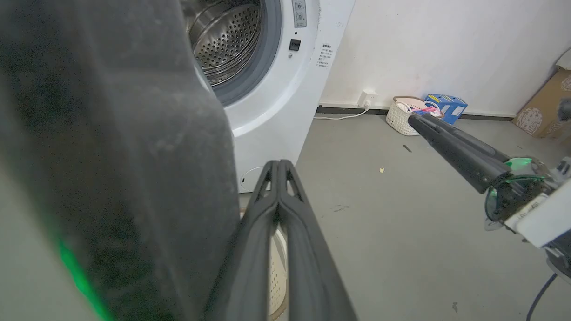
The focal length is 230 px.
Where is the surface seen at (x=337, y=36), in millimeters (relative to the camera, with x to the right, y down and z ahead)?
(104, -251, 451)

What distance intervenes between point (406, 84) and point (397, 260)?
3.483ft

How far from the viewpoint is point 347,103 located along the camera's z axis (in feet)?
4.292

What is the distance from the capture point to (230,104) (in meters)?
0.505

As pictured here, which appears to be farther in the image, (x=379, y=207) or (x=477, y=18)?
(x=477, y=18)

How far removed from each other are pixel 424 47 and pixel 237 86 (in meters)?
1.197

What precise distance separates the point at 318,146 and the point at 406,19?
2.465ft

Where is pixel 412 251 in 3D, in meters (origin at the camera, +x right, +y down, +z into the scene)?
(0.412, 0.296, 0.738)

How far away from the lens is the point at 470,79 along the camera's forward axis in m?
1.473

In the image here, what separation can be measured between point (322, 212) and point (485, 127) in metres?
1.707

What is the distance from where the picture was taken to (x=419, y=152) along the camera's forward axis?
121.7 cm

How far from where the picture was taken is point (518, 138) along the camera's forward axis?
1664mm

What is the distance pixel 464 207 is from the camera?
95.6 cm

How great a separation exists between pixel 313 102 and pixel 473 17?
50.34 inches

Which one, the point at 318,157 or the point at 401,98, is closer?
the point at 318,157

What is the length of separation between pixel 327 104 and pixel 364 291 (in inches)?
36.64

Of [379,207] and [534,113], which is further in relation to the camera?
[534,113]

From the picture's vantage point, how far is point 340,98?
1267 millimetres

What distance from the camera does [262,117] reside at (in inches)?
21.39

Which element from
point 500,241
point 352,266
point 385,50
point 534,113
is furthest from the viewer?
point 534,113

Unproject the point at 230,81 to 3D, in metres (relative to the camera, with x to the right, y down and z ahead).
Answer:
(-0.124, -0.175, 0.500)

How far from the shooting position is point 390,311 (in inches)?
23.06

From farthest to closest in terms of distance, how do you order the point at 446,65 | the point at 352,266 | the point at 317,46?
the point at 446,65, the point at 352,266, the point at 317,46
